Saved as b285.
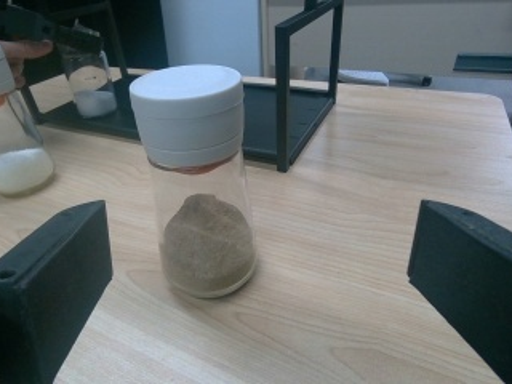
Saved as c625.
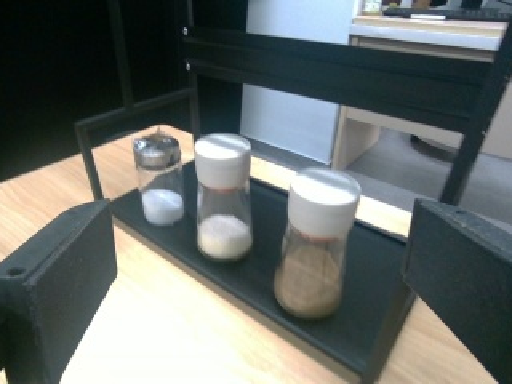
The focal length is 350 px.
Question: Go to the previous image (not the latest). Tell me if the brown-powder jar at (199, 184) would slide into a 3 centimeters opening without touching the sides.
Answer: No.

